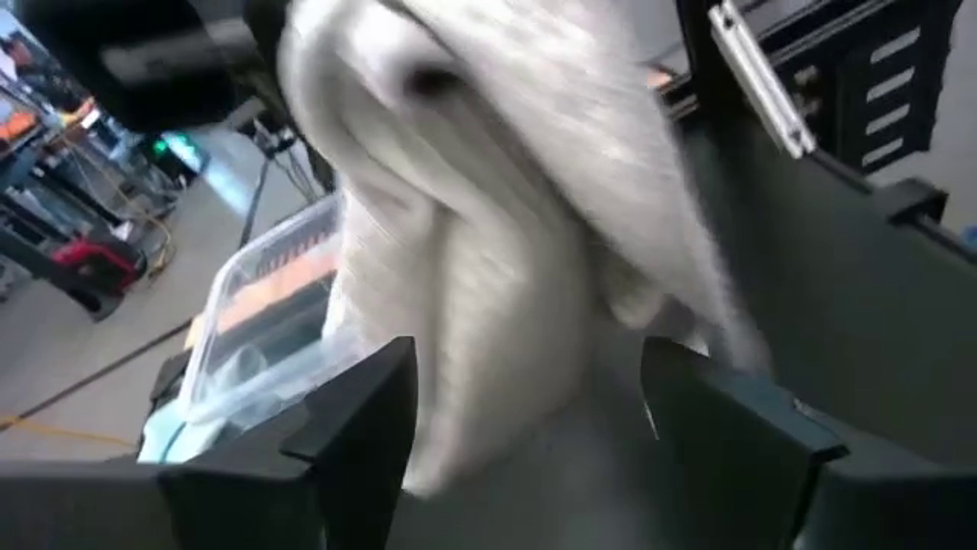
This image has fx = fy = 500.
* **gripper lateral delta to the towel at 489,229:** Left 1.1cm
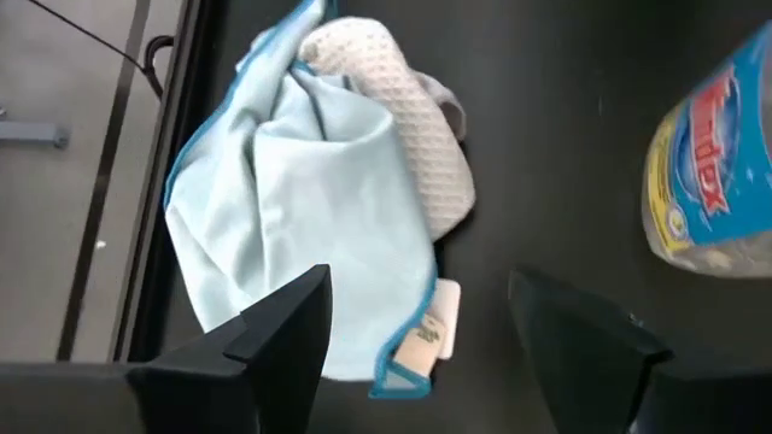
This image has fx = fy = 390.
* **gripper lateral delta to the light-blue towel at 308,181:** Left 5.4cm
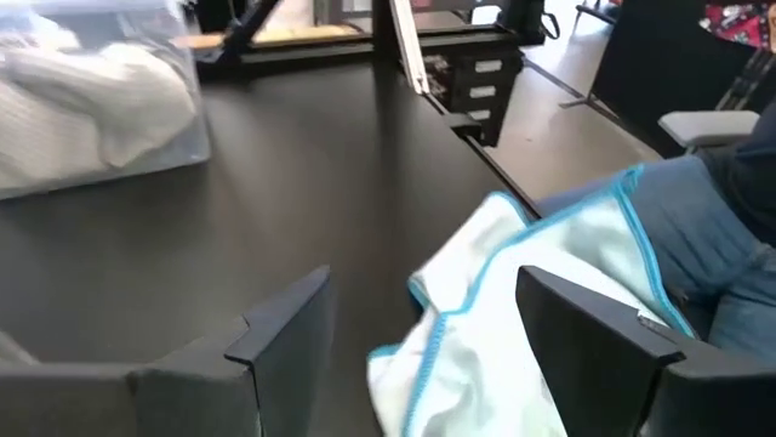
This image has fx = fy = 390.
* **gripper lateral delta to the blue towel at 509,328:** Right 5.6cm
